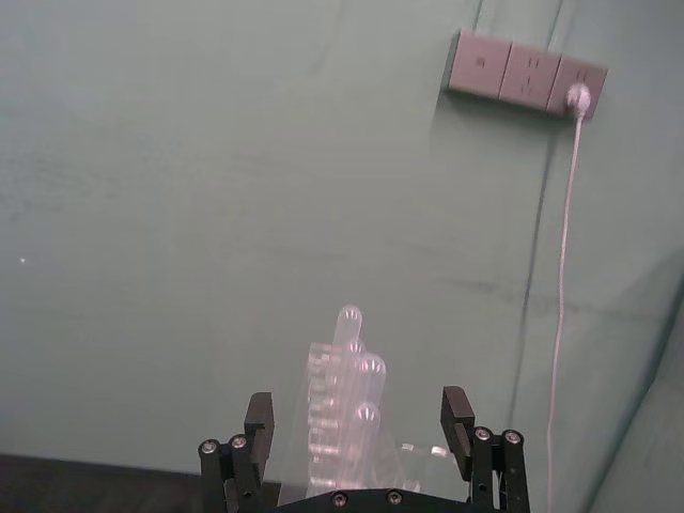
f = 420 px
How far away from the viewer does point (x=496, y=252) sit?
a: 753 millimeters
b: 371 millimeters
a

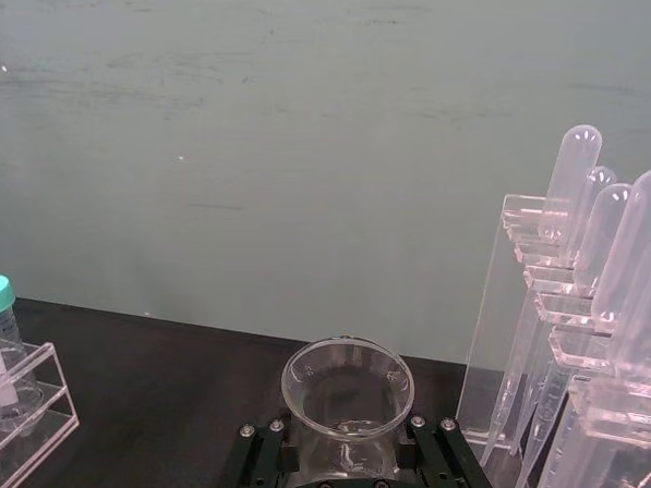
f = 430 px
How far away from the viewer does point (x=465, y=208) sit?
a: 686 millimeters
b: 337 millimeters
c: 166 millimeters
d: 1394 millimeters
a

